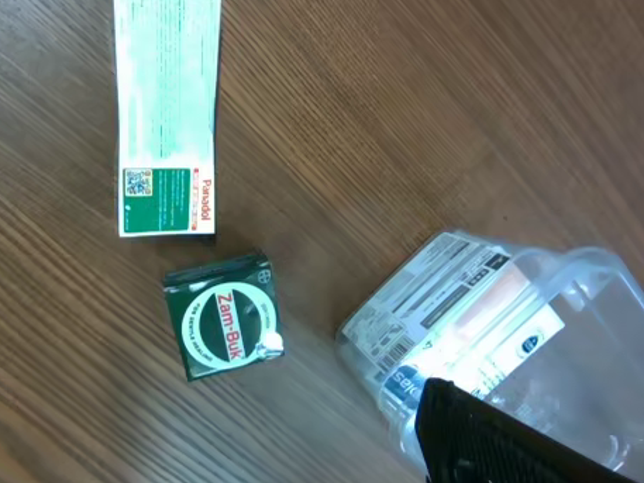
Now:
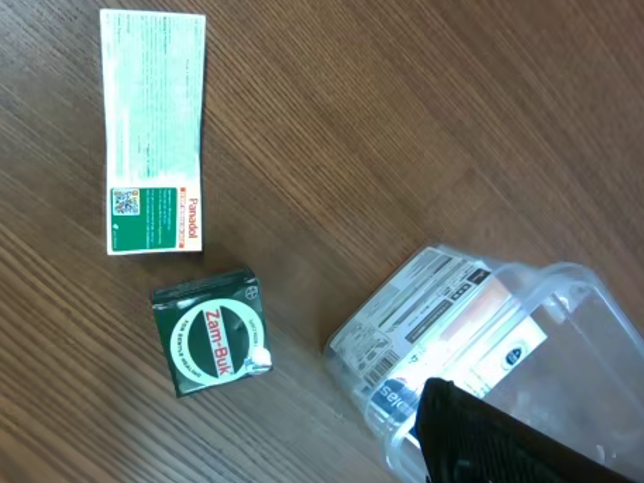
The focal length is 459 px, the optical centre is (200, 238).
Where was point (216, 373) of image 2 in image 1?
[227, 358]
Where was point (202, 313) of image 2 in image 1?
[214, 296]
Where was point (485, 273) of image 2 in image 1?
[504, 259]
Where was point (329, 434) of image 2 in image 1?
[339, 420]
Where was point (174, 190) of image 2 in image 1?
[187, 171]
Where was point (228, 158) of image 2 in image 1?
[242, 139]
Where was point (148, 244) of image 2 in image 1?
[160, 226]
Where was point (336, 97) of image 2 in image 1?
[352, 78]
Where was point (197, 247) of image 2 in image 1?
[210, 229]
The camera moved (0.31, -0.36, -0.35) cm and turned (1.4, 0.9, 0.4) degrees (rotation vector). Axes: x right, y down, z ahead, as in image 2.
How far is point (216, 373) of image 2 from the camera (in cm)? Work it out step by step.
Match in image 1: (227, 358)
Lens distortion: small
Without the rotation = (227, 358) rotated by (-1.4, -0.9, -0.4) degrees = (221, 370)
Shift in x = 221 − 216 = 5 px, too small to triangulate
Depth by eye ≈ 26.9 cm
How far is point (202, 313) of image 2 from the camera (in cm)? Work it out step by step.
Match in image 1: (214, 296)
Lens distortion: small
Without the rotation = (214, 296) rotated by (-1.4, -0.9, -0.4) degrees = (207, 307)
Shift in y = 307 − 313 = -6 px, too small to triangulate
Depth by eye ≈ 25.7 cm
